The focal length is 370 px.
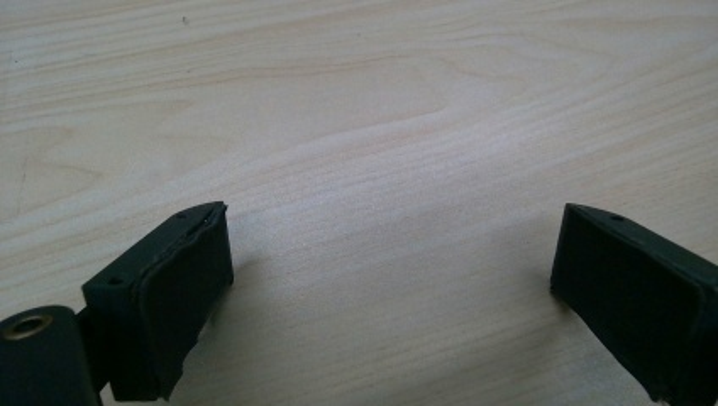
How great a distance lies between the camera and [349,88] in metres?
0.131

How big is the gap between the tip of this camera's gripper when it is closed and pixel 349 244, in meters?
0.016

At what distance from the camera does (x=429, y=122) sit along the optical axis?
4.87 inches

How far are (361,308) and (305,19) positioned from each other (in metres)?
0.117

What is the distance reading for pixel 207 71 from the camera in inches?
5.31

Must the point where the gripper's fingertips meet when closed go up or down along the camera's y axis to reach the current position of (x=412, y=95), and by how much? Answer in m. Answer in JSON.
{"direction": "up", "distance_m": 0.044}

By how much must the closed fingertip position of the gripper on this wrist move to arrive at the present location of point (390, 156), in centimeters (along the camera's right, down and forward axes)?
(0.0, -2.1, 0.5)

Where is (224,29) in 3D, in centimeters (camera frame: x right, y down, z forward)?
(-5.3, -6.9, 14.5)

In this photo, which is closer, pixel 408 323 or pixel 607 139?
pixel 408 323

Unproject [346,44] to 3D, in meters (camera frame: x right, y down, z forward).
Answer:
(-0.004, -0.061, 0.141)

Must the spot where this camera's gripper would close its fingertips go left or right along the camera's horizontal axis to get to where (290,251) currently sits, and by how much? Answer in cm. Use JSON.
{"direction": "left", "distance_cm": 2.9}

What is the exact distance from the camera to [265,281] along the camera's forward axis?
0.325 feet

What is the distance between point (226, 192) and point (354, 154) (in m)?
0.041

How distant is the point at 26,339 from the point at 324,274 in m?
0.061

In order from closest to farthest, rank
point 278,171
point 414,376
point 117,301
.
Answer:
point 117,301 < point 414,376 < point 278,171

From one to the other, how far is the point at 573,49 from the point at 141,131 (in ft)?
0.527

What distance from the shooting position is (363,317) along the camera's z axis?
9.5 cm

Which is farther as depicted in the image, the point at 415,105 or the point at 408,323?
the point at 415,105

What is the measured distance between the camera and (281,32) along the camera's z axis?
0.474ft

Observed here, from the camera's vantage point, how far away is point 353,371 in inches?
3.50

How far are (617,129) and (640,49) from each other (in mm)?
44

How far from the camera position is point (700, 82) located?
5.22 inches

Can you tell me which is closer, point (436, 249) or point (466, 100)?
point (436, 249)

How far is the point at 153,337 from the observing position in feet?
0.200

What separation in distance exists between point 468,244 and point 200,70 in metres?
0.113

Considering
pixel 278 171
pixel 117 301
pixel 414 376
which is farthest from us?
pixel 278 171

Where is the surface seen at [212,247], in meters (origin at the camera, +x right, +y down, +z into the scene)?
(-0.031, 0.010, 0.080)
